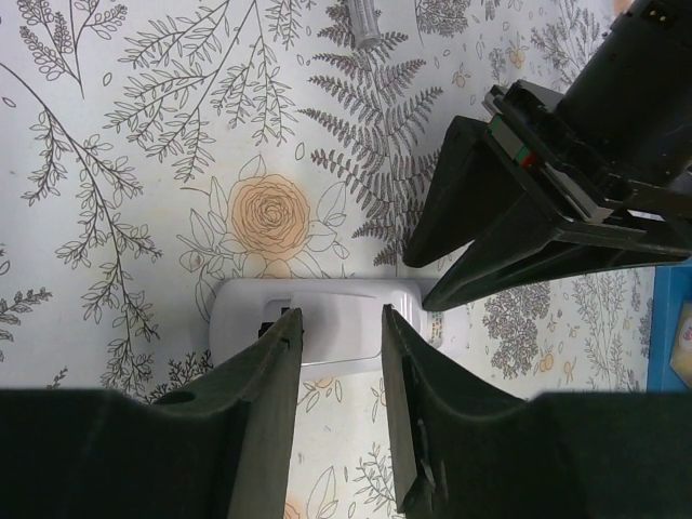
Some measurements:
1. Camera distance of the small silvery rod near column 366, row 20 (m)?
0.227 m
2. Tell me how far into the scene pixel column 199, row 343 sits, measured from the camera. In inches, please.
7.0 in
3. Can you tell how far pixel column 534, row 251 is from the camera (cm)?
16.1 cm
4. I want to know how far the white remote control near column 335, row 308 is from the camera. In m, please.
0.197 m
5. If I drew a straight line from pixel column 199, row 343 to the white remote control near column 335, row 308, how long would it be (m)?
0.061 m
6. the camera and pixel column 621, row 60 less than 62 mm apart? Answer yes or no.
no
